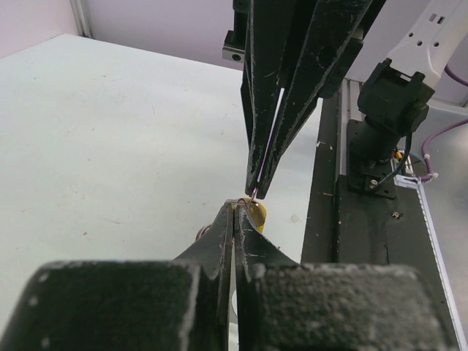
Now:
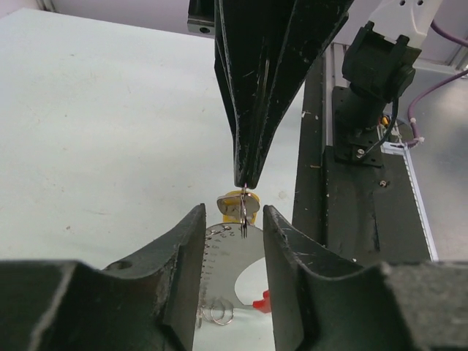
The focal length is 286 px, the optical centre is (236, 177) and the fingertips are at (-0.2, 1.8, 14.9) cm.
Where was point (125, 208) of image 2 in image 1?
[140, 219]
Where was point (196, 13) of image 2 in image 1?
[231, 42]
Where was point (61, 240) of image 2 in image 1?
[77, 245]
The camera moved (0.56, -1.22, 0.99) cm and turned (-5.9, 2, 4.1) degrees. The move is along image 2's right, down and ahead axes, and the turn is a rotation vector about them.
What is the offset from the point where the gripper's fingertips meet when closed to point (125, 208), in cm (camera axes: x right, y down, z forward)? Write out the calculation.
Match in image 1: (140, 219)
Lens distortion: small
Without the rotation = (140, 219) rotated by (5.9, -2, -4.1) degrees = (132, 197)
Parallax in y = 197 - 208 = -11 px
Pixels from centre = 197 - 177 = 20 px
Depth = (focal length * move down - pixels from centre * move ahead) / parallax = (286 * (-1.22) - 20 * 0.99) / (-11) = (-348.92 - 19.8) / (-11) = -368.72 / (-11) = 33.5 cm
Right of the camera = (x - centre x) * depth / focal length = (125 - 236) * 33.5 / 286 = -13.0 cm
Down from the camera = (y - centre y) * depth / focal length = (208 - 177) * 33.5 / 286 = 3.6 cm
From the fingertips = (right, down, depth) - fingertips = (-13.0, 3.6, 33.5) - (-0.2, 1.8, 14.9) = (-12.8, 1.8, 18.6) cm
Would the fingertips close on that exact spot? no
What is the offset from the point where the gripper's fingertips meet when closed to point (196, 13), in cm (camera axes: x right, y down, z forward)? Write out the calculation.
Match in image 1: (231, 42)
Lens distortion: small, but there's too little parallax to triangulate reliably
Estimated depth ~ 15.2 cm
Right of the camera = (x - centre x) * depth / focal length = (196 - 236) * 15.2 / 286 = -2.1 cm
Down from the camera = (y - centre y) * depth / focal length = (13 - 177) * 15.2 / 286 = -8.7 cm
From the fingertips = (right, down, depth) - fingertips = (-2.1, -8.7, 15.2) - (-0.2, 1.8, 14.9) = (-1.9, -10.5, 0.3) cm
Would the fingertips close on that exact spot? no
